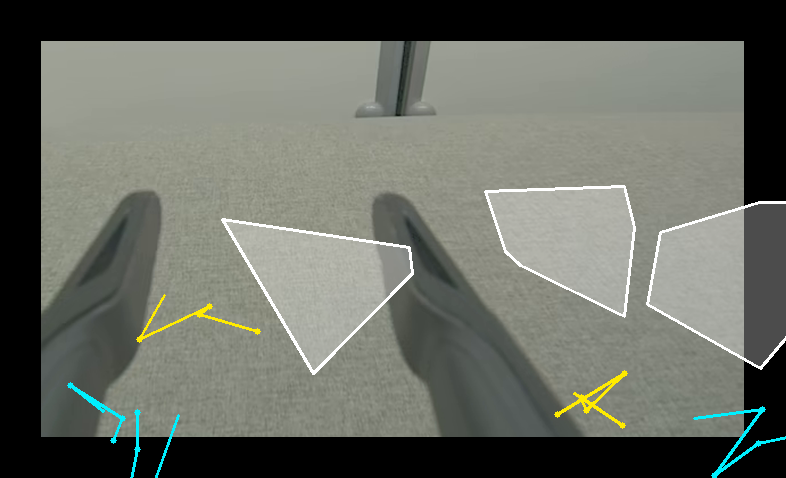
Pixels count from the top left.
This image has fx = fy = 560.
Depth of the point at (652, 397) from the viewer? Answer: about 25.2 cm
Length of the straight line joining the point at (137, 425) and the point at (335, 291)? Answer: about 10.7 cm
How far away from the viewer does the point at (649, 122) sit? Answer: about 47.6 cm
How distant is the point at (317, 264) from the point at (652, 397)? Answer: about 15.4 cm
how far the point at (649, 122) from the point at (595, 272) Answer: about 22.7 cm
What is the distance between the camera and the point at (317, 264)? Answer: about 29.1 cm
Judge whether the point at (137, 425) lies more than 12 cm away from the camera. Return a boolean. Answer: true
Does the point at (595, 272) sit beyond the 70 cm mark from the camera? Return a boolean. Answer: false
